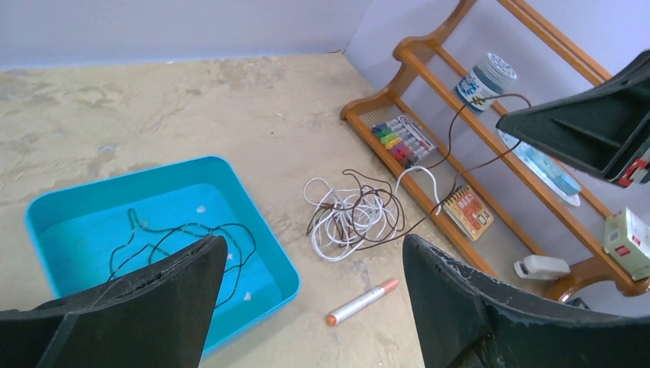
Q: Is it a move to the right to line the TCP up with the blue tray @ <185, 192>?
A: no
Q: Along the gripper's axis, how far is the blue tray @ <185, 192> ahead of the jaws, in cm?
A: about 17.9 cm
